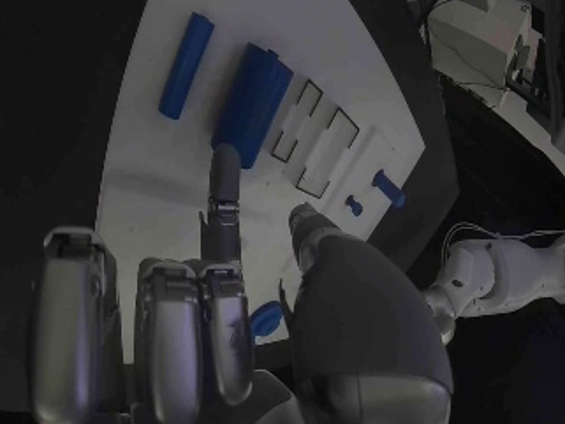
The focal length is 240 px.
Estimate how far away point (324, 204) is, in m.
0.267
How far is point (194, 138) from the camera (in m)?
0.162
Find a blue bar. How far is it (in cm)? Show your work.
Location: (199, 30)
Edges: (166, 115), (203, 18)
Span in the image = sqrt((203 - 166)^2 + (115 - 18)^2) = 104 px
True span ≈ 5.0 cm
Depth = focal length * true span / span in the image = 240 * 5.0 / 104 = 11.5 cm
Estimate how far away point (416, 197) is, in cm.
39.6
